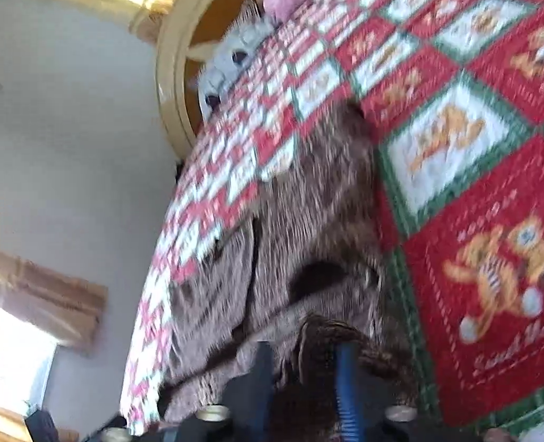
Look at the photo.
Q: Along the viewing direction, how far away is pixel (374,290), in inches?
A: 5.6 in.
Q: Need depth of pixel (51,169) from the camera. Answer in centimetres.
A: That's 194.5 cm.
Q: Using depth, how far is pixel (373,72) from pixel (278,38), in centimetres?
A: About 90.3 cm apart.
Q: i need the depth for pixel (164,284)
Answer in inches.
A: Roughly 28.5 in from the viewpoint.
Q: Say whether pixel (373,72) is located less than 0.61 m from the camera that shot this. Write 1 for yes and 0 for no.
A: 1
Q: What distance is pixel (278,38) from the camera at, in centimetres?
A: About 104.7 cm from the camera.
